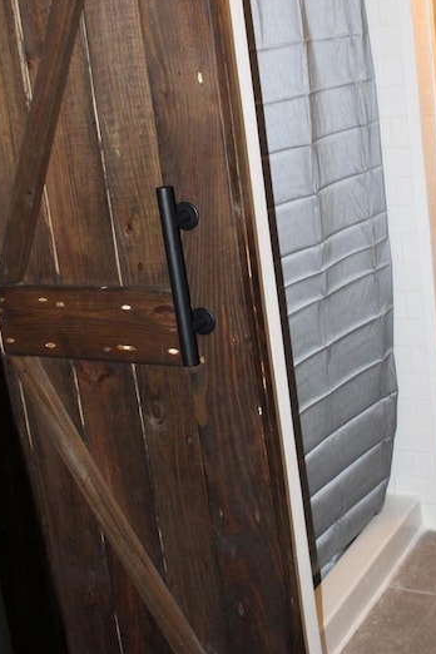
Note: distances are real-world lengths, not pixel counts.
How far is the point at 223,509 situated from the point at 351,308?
38.5 inches

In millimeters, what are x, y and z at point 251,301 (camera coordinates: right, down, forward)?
(68, -53, 2155)

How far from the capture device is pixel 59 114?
224 centimetres

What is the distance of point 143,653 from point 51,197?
110 cm

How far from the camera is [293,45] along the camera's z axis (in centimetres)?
275

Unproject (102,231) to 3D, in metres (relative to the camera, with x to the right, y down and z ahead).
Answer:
(-0.25, -0.21, 2.27)

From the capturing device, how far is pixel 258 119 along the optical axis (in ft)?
8.86

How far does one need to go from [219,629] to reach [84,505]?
42 cm

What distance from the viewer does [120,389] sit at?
2.38 m

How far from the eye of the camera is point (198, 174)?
6.88 feet

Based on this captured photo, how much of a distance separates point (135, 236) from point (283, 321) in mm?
709

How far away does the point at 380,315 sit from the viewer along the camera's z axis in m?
3.28

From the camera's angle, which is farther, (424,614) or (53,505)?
(424,614)

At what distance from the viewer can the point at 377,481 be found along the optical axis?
335 cm

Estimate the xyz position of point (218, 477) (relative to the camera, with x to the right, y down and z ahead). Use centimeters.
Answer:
(0, 32, 231)

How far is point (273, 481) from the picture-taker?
2.27 meters

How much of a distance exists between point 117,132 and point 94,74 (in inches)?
5.0

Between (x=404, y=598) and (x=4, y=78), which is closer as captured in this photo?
(x=4, y=78)

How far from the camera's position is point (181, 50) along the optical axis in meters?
2.04

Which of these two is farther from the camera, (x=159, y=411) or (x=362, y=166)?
(x=362, y=166)

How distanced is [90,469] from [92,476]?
18 millimetres

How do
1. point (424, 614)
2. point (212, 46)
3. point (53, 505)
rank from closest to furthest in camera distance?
point (212, 46)
point (53, 505)
point (424, 614)

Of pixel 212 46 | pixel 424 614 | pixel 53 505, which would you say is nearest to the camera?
pixel 212 46
